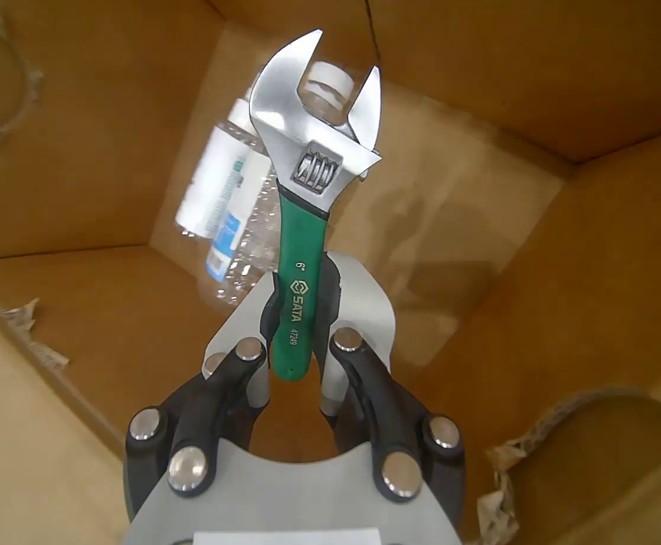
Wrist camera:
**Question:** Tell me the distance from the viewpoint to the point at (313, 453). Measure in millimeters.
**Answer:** The depth is 167 millimeters.

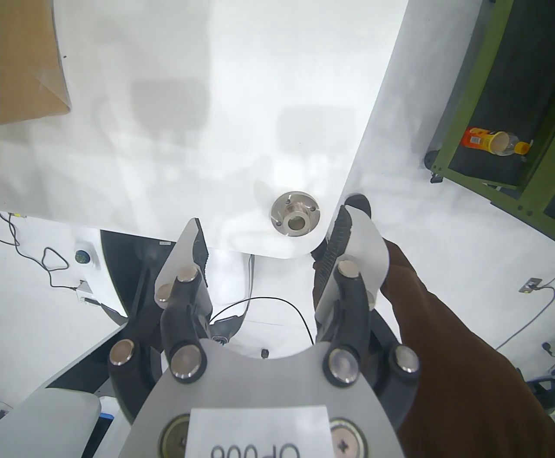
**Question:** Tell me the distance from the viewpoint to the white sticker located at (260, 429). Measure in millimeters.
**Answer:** The depth is 43 millimeters.

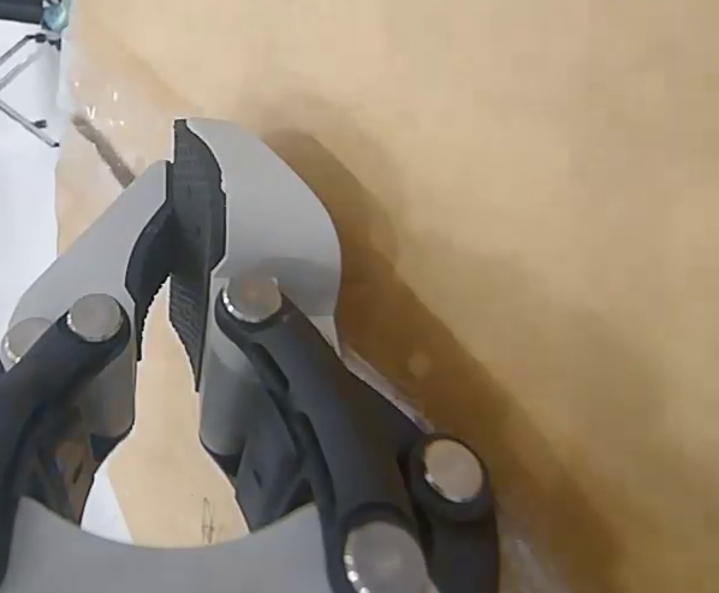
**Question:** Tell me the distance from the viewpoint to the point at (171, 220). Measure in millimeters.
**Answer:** The depth is 104 millimeters.

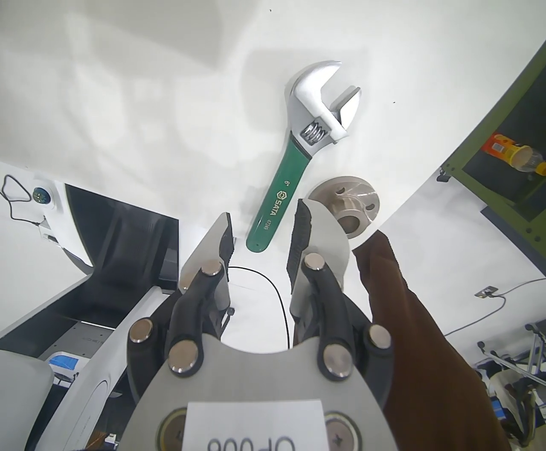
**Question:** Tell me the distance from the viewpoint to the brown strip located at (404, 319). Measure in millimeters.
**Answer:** The depth is 467 millimeters.

